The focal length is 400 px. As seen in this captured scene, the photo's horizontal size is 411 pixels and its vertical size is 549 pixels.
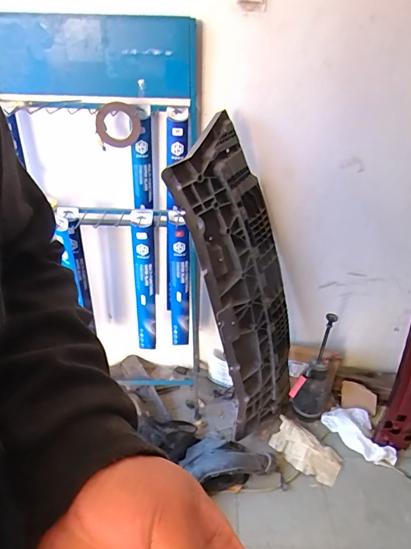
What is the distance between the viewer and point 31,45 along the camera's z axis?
1103mm

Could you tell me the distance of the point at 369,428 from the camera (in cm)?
150.9

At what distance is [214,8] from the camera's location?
3.440ft

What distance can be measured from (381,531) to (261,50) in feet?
4.877

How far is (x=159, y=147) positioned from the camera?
1.161 metres

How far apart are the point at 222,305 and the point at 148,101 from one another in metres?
0.630

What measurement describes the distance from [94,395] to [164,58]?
1003 millimetres

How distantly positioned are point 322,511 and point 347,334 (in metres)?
0.664

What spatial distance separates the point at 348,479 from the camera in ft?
4.613

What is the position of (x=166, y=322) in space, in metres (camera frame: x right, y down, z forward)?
(-0.173, 0.209, 1.747)

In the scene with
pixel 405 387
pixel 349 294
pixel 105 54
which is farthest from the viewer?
pixel 349 294

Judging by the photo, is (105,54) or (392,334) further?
(392,334)

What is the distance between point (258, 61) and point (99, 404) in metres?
1.055

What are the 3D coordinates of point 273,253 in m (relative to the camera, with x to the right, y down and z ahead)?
(0.231, -0.072, 1.361)

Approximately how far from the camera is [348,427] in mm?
1495

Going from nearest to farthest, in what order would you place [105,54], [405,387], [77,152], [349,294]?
[105,54] → [77,152] → [405,387] → [349,294]

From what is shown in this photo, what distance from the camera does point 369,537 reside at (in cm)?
126.7

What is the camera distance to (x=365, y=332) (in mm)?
1650

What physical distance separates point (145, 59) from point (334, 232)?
0.798 metres

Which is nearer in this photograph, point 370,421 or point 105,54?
point 105,54

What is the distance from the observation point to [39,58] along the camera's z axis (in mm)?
1119

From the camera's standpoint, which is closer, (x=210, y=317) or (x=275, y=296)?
(x=275, y=296)

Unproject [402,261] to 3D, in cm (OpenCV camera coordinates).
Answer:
(73.2, -4.8, 148.2)
